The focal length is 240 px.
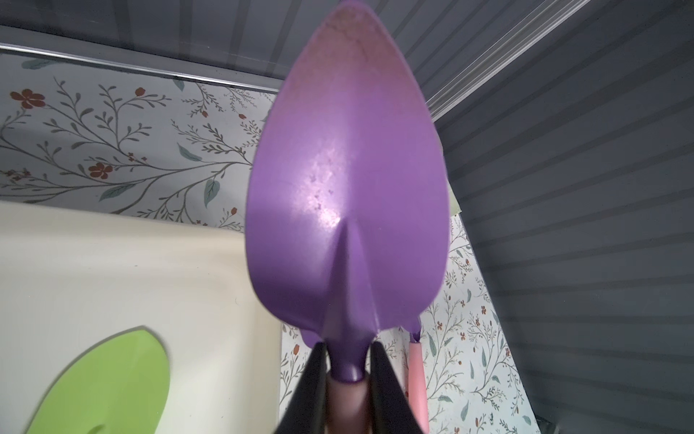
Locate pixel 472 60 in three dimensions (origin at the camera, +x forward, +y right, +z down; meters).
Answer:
(0.509, 0.265, -0.305)

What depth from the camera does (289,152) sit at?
0.234ft

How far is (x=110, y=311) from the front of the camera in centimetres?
20.2

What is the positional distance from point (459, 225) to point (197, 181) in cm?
49.7

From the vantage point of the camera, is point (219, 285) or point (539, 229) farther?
point (539, 229)

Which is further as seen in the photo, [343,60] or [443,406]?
[443,406]

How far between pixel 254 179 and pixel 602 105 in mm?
584

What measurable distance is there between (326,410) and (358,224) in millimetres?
47

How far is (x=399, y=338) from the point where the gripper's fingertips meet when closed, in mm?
303

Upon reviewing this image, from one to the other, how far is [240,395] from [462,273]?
0.43 m

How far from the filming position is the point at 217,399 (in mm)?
226

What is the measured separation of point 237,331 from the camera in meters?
0.25

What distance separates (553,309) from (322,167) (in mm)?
642

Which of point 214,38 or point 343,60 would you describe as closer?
point 343,60

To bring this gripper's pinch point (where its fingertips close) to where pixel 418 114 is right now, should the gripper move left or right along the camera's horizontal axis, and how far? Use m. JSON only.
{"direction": "right", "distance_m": 0.022}

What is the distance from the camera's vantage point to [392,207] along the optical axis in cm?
7.6

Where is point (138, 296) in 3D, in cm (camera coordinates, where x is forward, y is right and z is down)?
(21.5, -18.4, 6.7)

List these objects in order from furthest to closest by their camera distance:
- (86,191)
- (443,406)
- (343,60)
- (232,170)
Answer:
(443,406)
(232,170)
(86,191)
(343,60)

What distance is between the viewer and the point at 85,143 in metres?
0.23

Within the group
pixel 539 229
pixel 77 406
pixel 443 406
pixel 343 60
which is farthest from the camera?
pixel 539 229

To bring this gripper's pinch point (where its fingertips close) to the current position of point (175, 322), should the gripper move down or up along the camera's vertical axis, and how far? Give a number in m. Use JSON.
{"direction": "down", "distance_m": 0.041}

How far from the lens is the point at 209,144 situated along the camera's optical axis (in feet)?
0.95

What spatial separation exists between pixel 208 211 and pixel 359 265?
0.25 meters

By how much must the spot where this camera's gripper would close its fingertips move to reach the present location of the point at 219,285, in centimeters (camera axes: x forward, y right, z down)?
(15.7, -13.2, 1.7)

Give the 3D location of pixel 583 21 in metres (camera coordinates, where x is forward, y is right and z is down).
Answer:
(0.405, 0.396, -0.304)

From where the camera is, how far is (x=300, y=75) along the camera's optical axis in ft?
0.23

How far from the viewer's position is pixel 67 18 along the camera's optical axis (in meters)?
0.24
